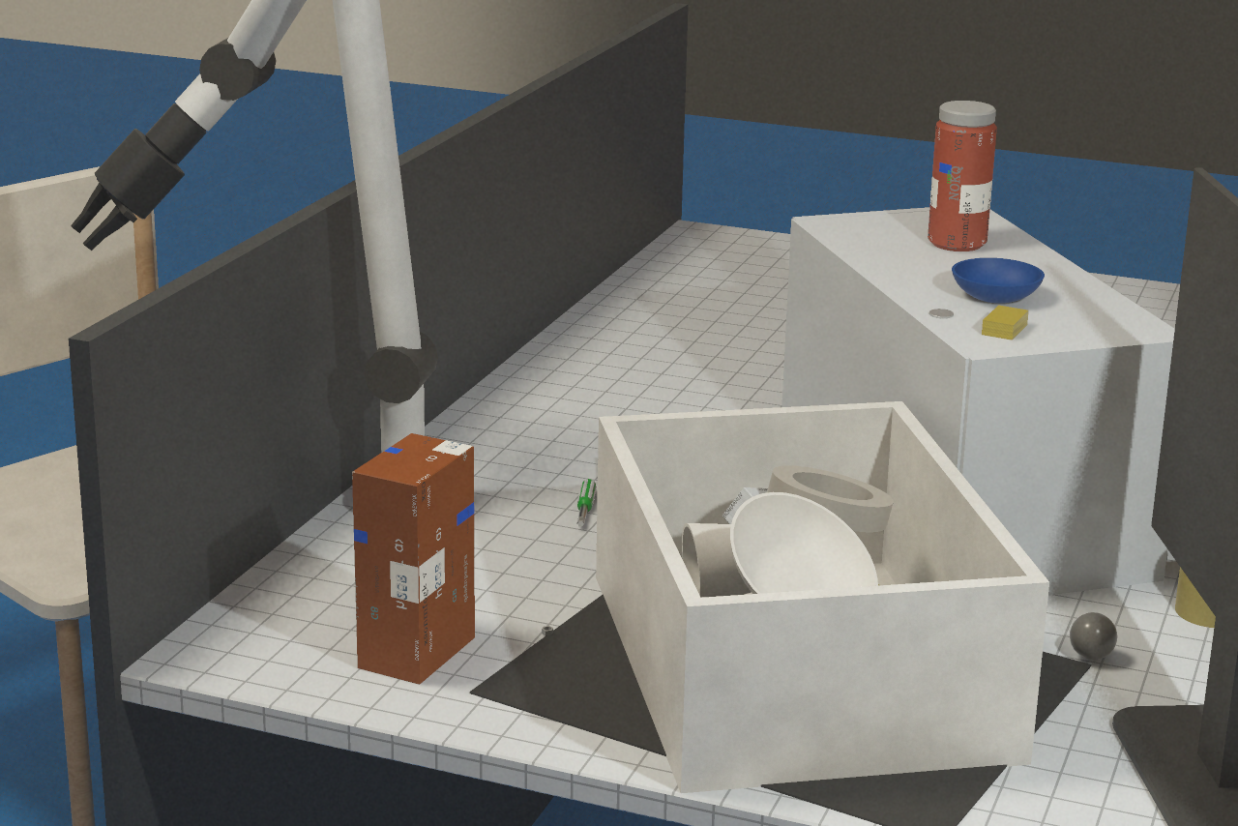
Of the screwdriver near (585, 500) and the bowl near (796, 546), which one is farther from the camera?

The screwdriver

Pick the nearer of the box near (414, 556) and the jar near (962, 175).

The box

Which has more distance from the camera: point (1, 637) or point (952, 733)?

Point (1, 637)

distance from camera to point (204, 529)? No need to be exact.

7 feet

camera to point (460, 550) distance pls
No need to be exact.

7 feet

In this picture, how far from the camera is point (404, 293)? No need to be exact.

7 feet

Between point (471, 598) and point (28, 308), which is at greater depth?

Point (28, 308)

